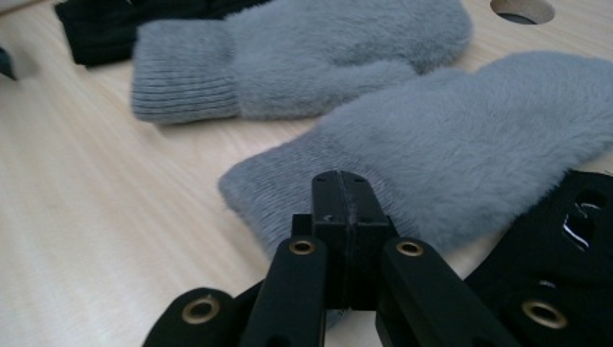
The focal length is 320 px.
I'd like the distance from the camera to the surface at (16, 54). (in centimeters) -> 25.7 cm
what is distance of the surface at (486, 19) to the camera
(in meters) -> 0.253 m
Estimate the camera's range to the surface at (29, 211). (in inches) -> 6.9 in
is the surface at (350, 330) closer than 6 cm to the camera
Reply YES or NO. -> NO
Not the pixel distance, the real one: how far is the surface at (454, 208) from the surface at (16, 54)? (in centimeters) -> 34.4 cm
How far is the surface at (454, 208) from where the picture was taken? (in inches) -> 5.0 in
